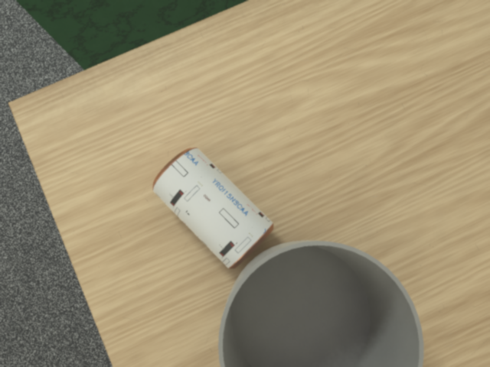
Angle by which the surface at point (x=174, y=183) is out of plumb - 72°
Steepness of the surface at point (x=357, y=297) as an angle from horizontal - 0°
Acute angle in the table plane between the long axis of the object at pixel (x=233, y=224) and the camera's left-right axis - 45°
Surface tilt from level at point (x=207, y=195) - 8°
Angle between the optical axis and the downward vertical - 7°
